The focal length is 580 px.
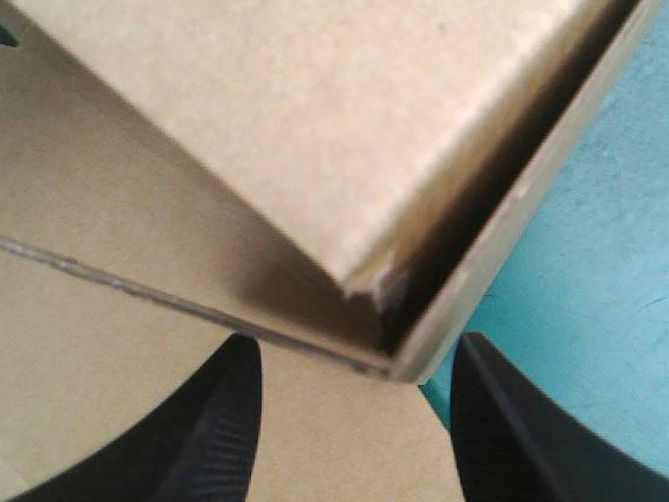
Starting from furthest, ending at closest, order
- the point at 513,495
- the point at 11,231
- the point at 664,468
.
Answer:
the point at 11,231 → the point at 664,468 → the point at 513,495

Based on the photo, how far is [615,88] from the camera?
0.815ft

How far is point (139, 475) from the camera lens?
0.073 metres

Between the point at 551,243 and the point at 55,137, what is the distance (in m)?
0.241

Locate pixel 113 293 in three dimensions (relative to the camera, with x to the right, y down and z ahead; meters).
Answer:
(-0.106, 0.020, 0.287)

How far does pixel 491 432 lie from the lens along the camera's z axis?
3.69 inches

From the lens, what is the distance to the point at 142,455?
7.7 cm

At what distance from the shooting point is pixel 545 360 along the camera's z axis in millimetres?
256

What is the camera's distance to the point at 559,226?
0.255 metres

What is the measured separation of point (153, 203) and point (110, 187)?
0.92 inches

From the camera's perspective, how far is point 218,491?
92 mm

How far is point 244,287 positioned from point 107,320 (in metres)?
0.071

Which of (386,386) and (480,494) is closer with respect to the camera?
(480,494)

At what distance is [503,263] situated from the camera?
0.261 m

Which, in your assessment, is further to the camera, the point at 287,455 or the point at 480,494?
the point at 287,455

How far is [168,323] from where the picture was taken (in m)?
0.281

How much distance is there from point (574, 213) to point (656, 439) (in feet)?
0.321

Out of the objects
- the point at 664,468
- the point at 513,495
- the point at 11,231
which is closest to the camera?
the point at 513,495

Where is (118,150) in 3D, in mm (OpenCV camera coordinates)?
(-103, -48, 283)

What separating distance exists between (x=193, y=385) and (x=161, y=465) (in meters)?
0.021

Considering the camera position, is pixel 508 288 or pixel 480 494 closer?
pixel 480 494

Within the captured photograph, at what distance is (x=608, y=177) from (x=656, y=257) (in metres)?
0.039

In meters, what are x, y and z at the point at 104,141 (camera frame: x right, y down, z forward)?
(-0.111, -0.053, 0.284)
